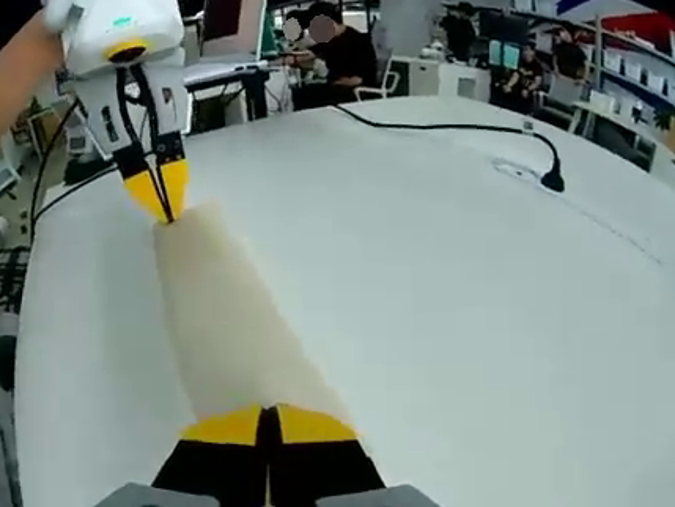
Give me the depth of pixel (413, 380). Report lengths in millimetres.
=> approx. 163 millimetres
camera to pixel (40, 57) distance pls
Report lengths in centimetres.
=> approx. 14.5 centimetres
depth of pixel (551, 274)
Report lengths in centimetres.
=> approx. 23.6 centimetres
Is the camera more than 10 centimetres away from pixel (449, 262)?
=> yep
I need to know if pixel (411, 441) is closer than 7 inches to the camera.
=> yep
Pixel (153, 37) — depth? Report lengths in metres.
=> approx. 0.131 metres
